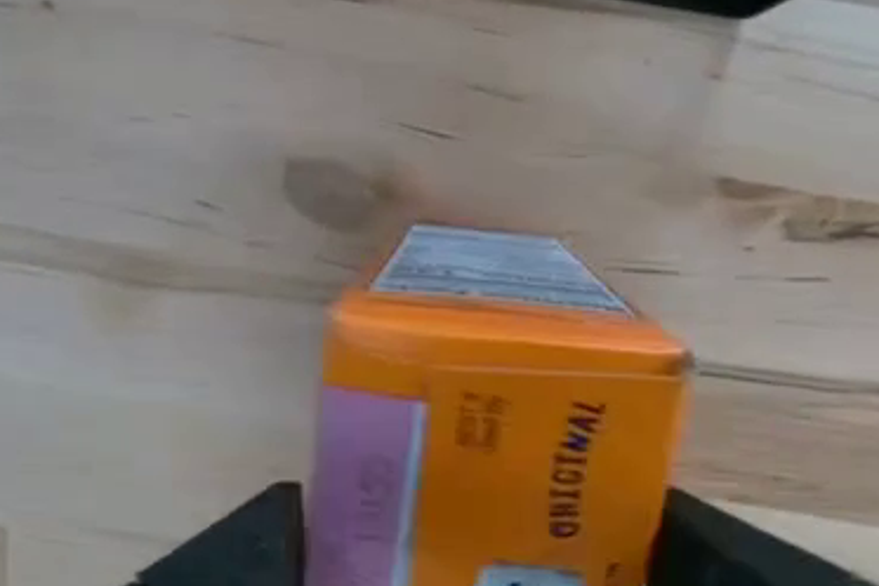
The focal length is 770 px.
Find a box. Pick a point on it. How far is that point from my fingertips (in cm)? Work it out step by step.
Where the fingertips would meet: pixel (487, 515), depth: about 10.9 cm
Box: pixel (505, 528), depth: about 9.0 cm
Ahead = object depth - fingertip depth = 9.0 - 10.9 = -1.9 cm
Right of the fingertips: about 0.0 cm
Down from the fingertips: about -0.2 cm
Total distance = sqrt(ahead^2 + right^2 + down^2) = sqrt((-1.9)^2 + 0.0^2 + (-0.2)^2) = 1.9 cm
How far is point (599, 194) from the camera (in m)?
0.196
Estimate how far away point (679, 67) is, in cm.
18.6
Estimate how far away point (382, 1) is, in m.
0.186
